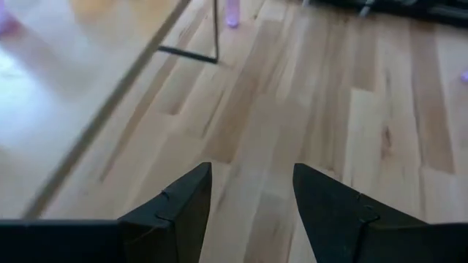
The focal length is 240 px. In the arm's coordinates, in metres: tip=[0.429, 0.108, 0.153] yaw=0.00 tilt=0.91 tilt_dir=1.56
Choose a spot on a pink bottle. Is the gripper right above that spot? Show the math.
Pink bottle: at (235, 15)
Going straight down, the gripper lands at: (244, 235)
Error right in the image ~ -0.010 m
Error up in the image ~ 0.343 m
Image right, in the arm's axes = (cos(yaw), sin(yaw)) = (cos(0.00), sin(0.00)) = (1.000, 0.000)
Image up, in the arm's axes = (-sin(yaw), cos(yaw)) = (0.000, 1.000)
Move = error right * image right + error up * image up = -0.010 * (1.000, 0.000) + 0.343 * (0.000, 1.000) = (-0.010, 0.343) m
Target = tip + move = (0.429, 0.108) + (-0.010, 0.343) = (0.419, 0.451) m
Length of the move = sqrt((-0.010)**2 + 0.343**2) = 0.343 m
Lined up (within 0.02 m)? 0.343 >= 0.02, so no
